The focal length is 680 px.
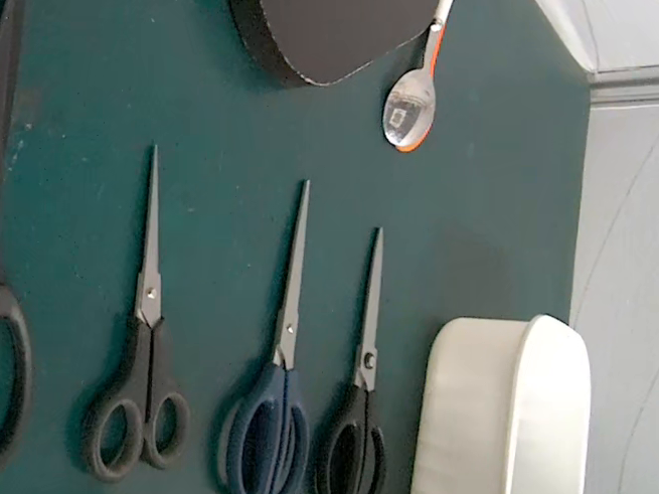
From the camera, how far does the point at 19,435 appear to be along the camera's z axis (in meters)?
0.239

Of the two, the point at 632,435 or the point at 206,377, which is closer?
the point at 206,377

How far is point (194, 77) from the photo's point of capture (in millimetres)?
320

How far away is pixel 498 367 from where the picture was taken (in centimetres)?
52.3

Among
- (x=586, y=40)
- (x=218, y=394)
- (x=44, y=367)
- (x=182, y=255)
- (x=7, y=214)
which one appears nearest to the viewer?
(x=7, y=214)

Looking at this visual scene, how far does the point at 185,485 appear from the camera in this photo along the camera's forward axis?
1.092ft

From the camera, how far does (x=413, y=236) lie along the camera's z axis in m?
0.528

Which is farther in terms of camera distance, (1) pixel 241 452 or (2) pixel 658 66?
(2) pixel 658 66

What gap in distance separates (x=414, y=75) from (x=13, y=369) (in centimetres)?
34.3

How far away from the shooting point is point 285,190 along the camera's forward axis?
39.0 centimetres

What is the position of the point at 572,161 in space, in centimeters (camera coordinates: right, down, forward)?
(23.4, -8.9, 83.4)

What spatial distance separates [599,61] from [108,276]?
0.741 metres

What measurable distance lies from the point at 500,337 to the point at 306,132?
0.211 m

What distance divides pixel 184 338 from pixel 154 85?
0.114 metres

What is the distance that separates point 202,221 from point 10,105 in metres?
0.124

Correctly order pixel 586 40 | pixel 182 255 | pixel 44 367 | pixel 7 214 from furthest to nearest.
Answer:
pixel 586 40
pixel 182 255
pixel 44 367
pixel 7 214

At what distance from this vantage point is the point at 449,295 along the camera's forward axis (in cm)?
58.6

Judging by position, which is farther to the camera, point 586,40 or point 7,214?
point 586,40

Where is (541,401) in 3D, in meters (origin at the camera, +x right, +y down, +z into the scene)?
(0.153, 0.113, 0.645)

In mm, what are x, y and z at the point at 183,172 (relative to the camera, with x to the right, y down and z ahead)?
(-69, -33, 317)

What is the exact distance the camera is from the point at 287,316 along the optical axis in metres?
0.390

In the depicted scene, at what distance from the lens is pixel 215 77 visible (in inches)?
13.12

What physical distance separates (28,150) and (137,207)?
2.50 inches
